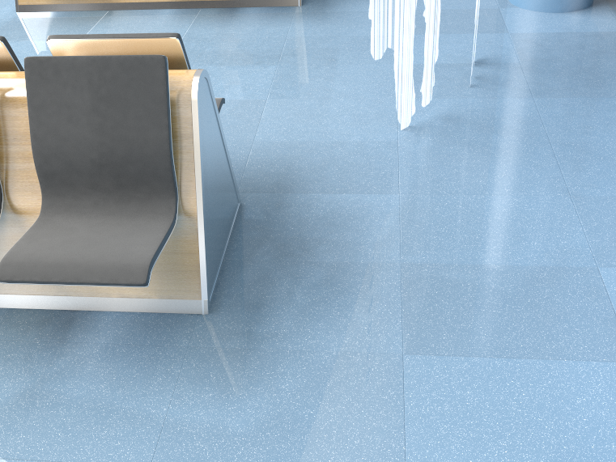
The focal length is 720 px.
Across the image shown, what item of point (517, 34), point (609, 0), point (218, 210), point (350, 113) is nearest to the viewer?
point (218, 210)

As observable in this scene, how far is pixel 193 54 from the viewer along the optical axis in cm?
470

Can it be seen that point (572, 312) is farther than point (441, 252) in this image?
No

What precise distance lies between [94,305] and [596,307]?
5.96 feet

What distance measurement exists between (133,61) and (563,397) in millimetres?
1739

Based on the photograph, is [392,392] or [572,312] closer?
[392,392]

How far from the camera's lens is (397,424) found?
2.19 metres

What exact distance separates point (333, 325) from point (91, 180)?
3.25 ft

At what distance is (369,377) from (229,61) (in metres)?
2.81

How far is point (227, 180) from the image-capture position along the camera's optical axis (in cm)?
295

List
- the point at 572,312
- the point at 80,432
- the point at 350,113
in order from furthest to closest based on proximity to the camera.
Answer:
1. the point at 350,113
2. the point at 572,312
3. the point at 80,432

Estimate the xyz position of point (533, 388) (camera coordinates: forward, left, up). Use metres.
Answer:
(2.28, -0.71, -0.49)

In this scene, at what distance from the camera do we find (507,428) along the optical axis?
2.16m

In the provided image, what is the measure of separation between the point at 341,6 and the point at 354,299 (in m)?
3.29

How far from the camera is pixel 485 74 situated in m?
4.21

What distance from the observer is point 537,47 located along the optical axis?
4507mm

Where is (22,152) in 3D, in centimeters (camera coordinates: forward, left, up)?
(253, 102, 28)

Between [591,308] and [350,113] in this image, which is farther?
[350,113]

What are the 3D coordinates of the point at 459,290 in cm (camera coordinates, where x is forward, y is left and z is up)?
(267, -56, -22)

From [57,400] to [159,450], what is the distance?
1.38 ft

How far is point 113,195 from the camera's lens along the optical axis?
2.50 m

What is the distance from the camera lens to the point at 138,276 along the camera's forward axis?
86.6 inches

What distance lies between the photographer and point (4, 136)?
2.52 metres
